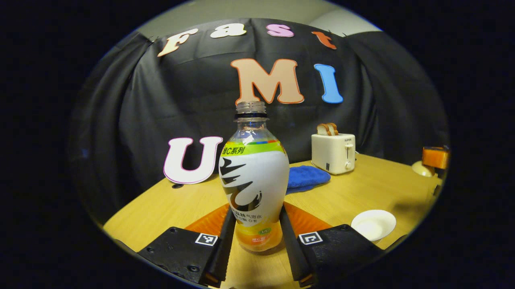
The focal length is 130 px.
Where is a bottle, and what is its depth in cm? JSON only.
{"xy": [252, 163], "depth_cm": 8.4}
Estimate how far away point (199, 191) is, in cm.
39.6
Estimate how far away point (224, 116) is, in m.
0.573
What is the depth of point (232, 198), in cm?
9.3
